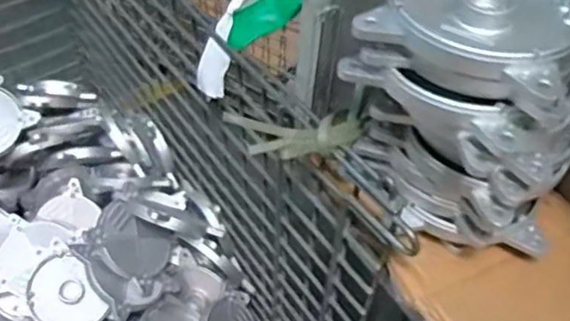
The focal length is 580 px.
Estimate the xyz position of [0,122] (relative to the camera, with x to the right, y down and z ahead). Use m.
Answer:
(-0.515, -0.070, 1.007)

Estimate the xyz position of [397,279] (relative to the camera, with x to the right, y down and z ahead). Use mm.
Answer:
(103, 112, 547)

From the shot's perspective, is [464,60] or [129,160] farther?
[129,160]

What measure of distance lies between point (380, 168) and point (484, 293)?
0.485 ft

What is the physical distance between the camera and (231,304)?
95.2 cm

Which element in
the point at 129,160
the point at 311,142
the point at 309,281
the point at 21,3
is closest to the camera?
the point at 311,142

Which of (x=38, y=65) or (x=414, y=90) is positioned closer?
(x=414, y=90)

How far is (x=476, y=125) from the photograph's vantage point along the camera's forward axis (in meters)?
0.433

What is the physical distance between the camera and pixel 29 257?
94.1 cm

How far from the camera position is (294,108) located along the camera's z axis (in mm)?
587

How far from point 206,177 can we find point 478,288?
0.514 metres

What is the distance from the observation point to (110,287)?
36.74 inches

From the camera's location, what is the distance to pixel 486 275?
0.557 metres

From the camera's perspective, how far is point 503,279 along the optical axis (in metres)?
0.557

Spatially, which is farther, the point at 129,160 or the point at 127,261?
the point at 129,160

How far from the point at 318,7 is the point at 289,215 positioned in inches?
11.06

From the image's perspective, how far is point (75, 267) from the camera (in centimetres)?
92.9

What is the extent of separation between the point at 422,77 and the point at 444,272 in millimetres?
198

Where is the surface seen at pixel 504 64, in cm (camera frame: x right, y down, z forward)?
(14.6, -6.3, 41.3)

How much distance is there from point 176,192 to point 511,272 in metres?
0.653

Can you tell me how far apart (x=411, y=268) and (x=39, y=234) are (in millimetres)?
680

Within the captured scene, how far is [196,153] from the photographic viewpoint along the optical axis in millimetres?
948

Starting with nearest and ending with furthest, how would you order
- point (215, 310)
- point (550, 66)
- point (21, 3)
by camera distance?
point (550, 66)
point (215, 310)
point (21, 3)
